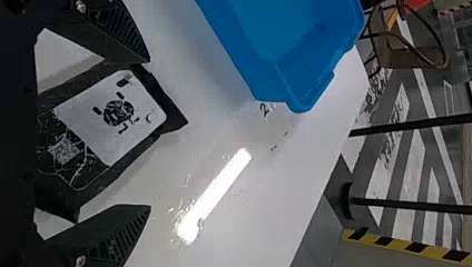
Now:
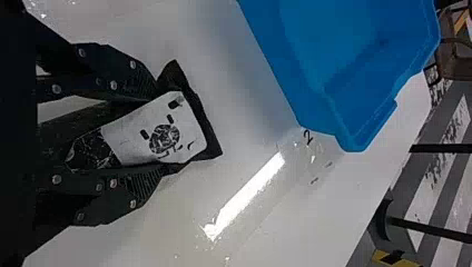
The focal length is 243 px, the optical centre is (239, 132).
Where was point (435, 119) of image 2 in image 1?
[382, 106]
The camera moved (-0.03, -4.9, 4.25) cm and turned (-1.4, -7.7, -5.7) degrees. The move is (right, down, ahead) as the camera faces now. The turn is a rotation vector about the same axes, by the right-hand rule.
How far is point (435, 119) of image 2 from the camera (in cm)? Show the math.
Match in image 1: (382, 106)
Lens distortion: small
Corrected for the turn = (382, 106) rotated by (1.4, 7.7, 5.7) degrees = (433, 115)
Parallax in y = 115 - 119 = -4 px, too small to triangulate
Estimated depth ≈ 230.2 cm
